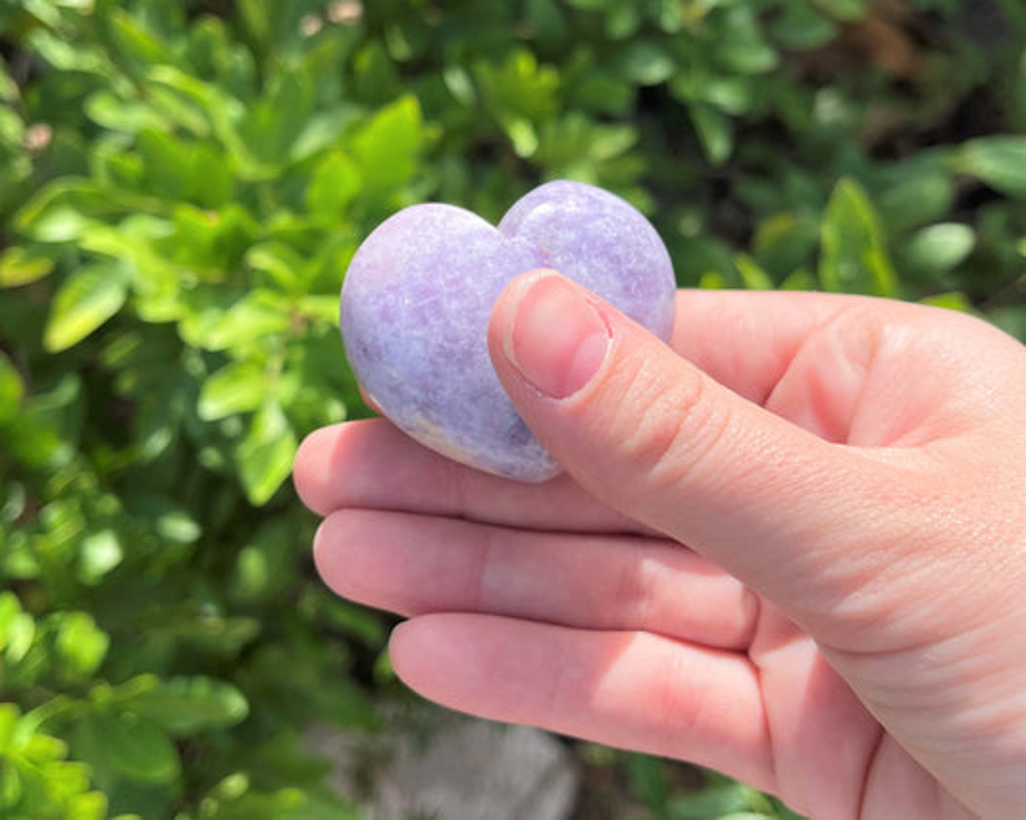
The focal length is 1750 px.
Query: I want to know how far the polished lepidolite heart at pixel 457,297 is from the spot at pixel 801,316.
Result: 7.0 cm
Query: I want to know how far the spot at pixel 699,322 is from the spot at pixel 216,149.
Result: 8.7 cm
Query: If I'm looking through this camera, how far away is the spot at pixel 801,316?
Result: 29.1 cm
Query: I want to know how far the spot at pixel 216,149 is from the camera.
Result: 29.6 cm
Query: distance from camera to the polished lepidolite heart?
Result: 24.8 cm
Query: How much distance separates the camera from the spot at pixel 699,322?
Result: 29.4 cm
